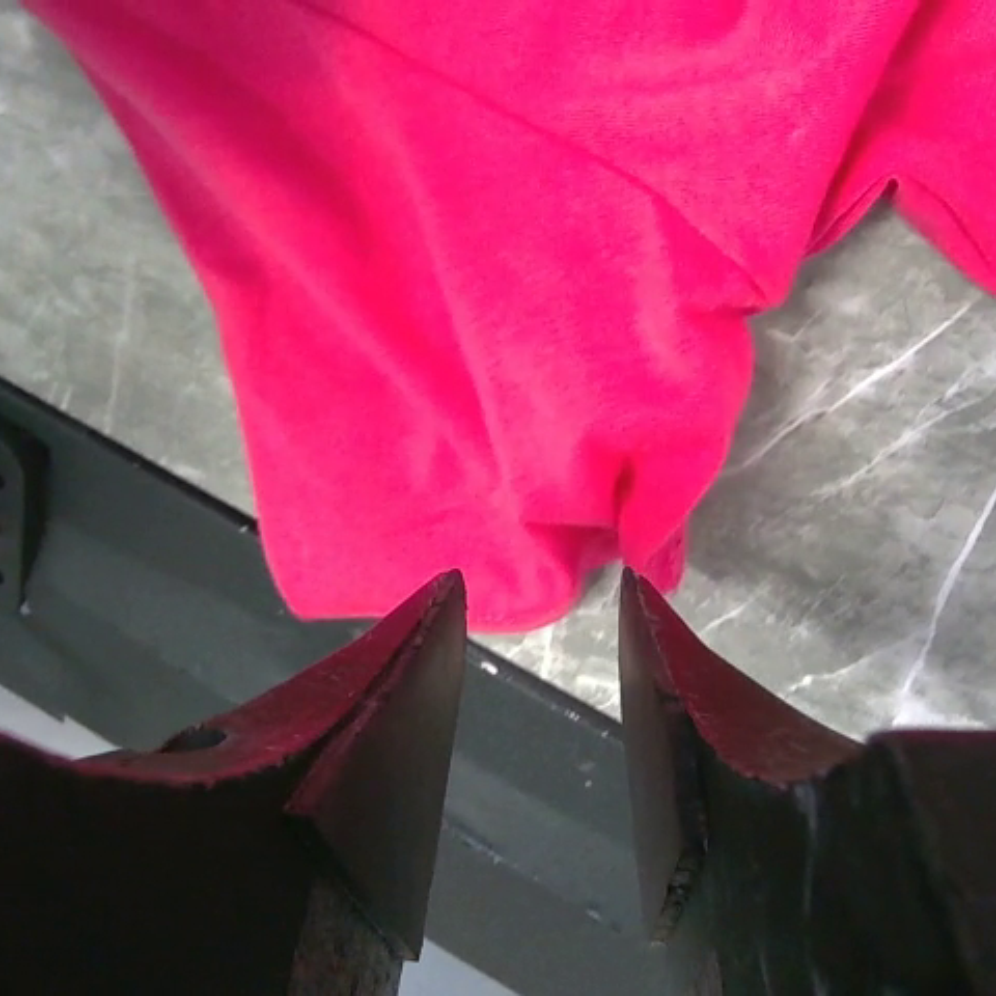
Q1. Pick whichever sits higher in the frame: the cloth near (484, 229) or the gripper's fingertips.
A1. In the frame, the cloth near (484, 229) appears higher than the gripper's fingertips.

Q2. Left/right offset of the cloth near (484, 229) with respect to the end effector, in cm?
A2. 1.2 centimeters to the left, more or less.

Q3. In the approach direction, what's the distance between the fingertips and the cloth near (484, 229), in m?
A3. The cloth near (484, 229): 0.059 meters.

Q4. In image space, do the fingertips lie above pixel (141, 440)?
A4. No.

